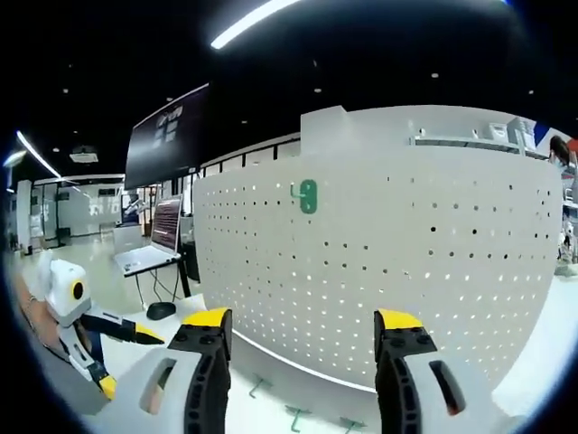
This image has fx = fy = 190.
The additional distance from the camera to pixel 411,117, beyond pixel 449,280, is 1.90 meters.
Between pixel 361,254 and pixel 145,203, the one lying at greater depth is pixel 145,203.
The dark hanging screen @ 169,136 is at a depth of 0.56 meters.
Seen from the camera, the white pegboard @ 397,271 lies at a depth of 0.19 meters.
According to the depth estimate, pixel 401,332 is 0.07 meters from the camera.
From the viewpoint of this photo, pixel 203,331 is 0.07 meters away.
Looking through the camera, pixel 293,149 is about 3.70 meters away.
